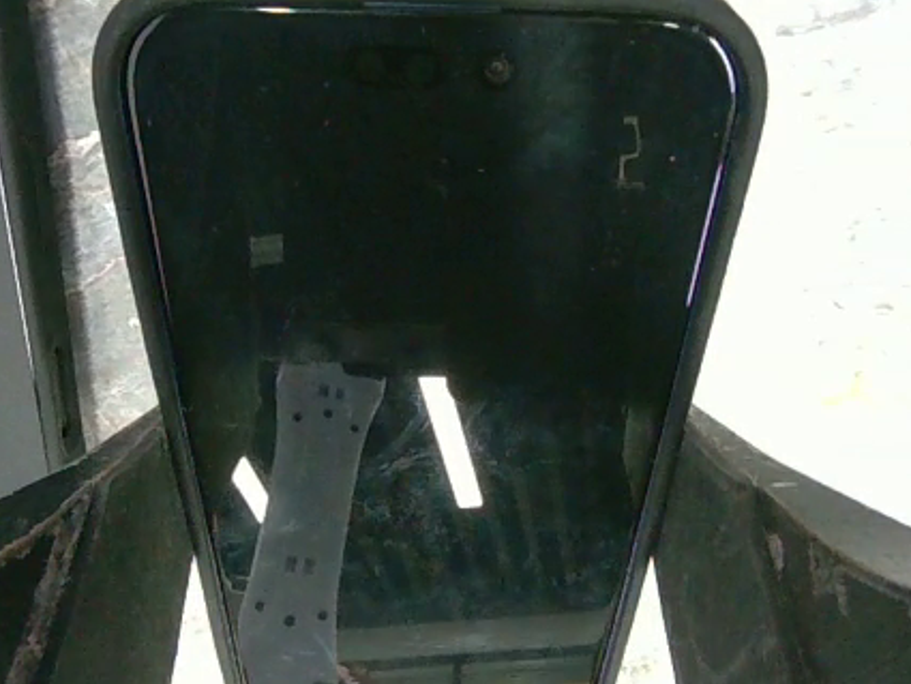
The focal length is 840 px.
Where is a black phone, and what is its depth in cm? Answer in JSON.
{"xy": [429, 189], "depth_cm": 9.8}
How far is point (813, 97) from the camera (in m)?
0.137
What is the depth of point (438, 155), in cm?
9.6
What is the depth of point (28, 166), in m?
0.138
